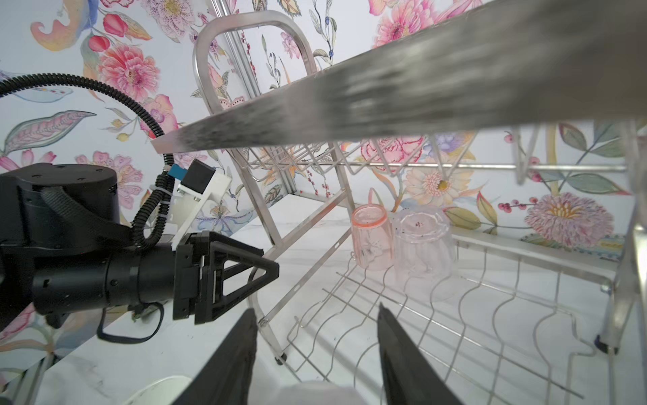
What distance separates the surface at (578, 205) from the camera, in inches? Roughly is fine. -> 13 inches
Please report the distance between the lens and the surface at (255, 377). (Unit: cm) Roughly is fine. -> 33 centimeters
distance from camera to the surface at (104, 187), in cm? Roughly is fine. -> 19 centimeters
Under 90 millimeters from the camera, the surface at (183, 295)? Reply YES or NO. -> NO
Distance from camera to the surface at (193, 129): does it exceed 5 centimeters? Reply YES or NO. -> YES
